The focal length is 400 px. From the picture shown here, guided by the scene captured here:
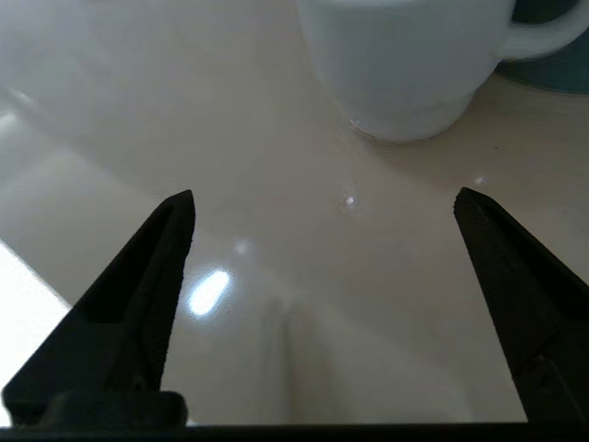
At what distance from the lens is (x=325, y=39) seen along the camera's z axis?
0.153 m

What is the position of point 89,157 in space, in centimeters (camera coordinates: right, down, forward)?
(-13.1, -4.1, 25.5)

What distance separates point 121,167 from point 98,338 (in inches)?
7.53

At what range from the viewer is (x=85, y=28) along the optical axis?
0.348 m

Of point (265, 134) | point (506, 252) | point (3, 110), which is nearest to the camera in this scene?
point (506, 252)

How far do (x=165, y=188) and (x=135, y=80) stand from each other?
11.2 centimetres

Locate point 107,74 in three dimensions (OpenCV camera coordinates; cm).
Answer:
(-14.1, -11.0, 30.0)

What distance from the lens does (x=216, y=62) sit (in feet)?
0.887

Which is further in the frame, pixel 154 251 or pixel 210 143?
pixel 210 143

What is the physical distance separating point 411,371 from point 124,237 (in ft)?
0.513

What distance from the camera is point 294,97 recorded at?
232mm

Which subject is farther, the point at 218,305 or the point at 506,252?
the point at 218,305

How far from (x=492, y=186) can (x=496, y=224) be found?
0.074 m

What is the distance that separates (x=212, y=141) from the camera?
0.232 m

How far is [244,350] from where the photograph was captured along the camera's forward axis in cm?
16.4

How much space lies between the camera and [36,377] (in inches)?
2.54

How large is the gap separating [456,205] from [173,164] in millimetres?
164

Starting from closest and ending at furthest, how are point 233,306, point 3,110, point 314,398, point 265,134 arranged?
point 314,398 → point 233,306 → point 265,134 → point 3,110

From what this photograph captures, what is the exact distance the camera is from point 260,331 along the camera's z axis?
16.6 centimetres

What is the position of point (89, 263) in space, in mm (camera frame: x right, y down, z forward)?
(-108, 22, 211)

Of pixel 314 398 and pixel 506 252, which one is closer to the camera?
pixel 506 252

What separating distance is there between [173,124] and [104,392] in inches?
8.34

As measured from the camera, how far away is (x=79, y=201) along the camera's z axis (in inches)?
9.33
